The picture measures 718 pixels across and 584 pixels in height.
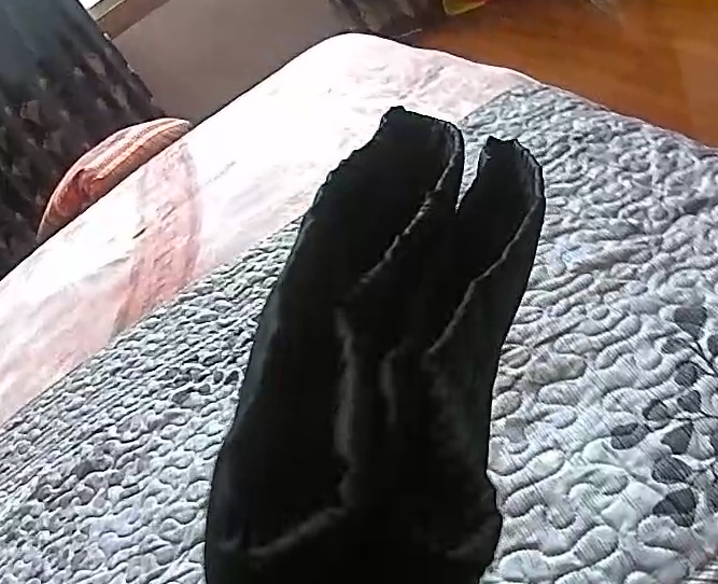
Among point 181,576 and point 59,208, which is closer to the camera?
point 181,576

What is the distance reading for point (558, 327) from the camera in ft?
1.505

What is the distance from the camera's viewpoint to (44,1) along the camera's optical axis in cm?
271.6

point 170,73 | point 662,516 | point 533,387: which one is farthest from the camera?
point 170,73

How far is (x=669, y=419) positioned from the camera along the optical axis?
357 millimetres

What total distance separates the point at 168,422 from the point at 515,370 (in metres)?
0.347

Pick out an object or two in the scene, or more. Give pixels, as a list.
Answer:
- pants (372, 350)

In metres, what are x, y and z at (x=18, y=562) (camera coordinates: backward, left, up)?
(-0.564, 0.345, -0.266)

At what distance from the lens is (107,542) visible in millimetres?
516

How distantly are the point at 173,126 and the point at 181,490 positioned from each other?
1953mm

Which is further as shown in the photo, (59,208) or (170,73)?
(170,73)

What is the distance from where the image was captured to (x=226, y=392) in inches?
23.93

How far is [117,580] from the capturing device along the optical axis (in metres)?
0.474

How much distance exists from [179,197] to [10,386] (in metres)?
0.465

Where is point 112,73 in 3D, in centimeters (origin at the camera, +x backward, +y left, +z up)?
(-294.3, 116.6, 109.3)

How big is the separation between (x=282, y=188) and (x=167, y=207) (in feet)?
1.151

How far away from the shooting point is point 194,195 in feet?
3.776

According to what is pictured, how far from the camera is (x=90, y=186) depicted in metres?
1.878
